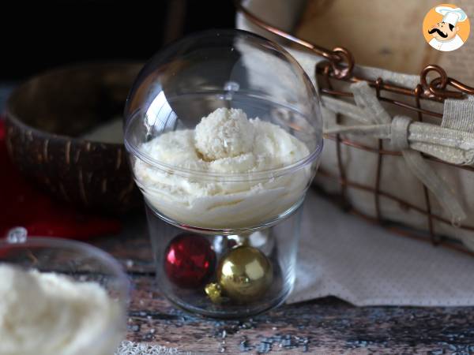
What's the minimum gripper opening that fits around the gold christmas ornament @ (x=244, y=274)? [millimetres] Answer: 26 millimetres.
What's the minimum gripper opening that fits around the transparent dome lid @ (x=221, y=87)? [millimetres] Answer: 91 millimetres.
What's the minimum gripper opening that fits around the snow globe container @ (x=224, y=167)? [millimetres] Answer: 88 millimetres.
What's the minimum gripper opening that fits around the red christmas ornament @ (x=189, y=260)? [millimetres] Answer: 25 millimetres.
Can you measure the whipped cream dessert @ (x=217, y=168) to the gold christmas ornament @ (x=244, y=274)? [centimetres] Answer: 5.5 centimetres.
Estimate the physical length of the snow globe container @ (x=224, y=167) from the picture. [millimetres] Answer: 135 millimetres.
